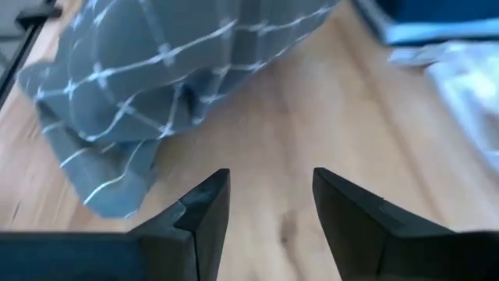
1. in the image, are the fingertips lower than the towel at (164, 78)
yes
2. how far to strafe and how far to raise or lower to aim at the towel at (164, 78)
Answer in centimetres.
5.1 cm left, 4.1 cm up
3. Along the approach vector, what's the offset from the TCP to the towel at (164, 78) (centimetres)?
2.8 cm
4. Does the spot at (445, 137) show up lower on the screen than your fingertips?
no
